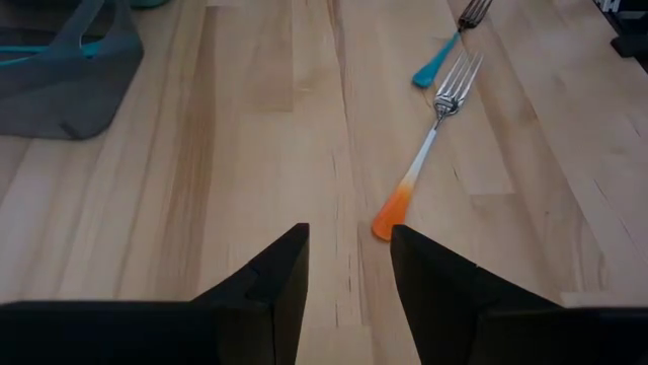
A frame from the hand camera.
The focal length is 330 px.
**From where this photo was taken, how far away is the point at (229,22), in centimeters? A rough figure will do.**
34 cm.

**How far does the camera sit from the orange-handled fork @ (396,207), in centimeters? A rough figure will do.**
25 cm.

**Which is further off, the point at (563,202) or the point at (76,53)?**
The point at (563,202).

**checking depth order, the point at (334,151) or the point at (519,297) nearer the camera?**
The point at (519,297).

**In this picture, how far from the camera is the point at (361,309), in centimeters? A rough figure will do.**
22 cm.

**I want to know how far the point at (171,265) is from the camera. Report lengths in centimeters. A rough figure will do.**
22 cm.

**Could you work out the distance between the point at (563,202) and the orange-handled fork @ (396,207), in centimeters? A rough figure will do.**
14 cm.

